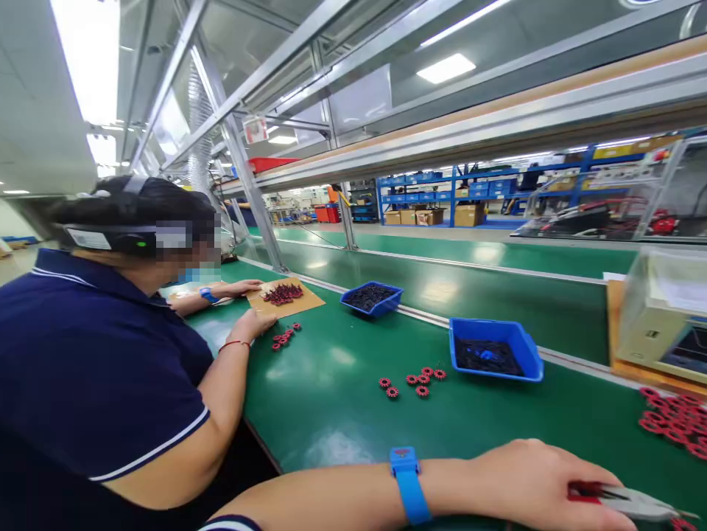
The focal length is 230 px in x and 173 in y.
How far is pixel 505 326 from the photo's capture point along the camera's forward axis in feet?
1.33

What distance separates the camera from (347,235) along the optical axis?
4.165 feet

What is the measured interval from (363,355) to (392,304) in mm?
215

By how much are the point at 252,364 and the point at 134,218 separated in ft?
1.26

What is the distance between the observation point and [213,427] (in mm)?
285

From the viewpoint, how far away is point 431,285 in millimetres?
1483

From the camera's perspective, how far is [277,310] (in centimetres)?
67.3

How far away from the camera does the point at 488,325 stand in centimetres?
41.1

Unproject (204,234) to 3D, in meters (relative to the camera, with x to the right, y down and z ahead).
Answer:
(-0.263, -0.072, 0.422)

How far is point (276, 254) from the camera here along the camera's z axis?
0.99 meters

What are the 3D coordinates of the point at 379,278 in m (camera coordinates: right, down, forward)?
(0.167, 0.106, 1.427)

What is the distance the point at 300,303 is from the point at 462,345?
0.46m

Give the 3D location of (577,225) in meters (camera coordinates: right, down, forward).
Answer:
(1.624, -0.384, 1.632)

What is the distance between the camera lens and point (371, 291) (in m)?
0.62

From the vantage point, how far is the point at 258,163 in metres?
0.83
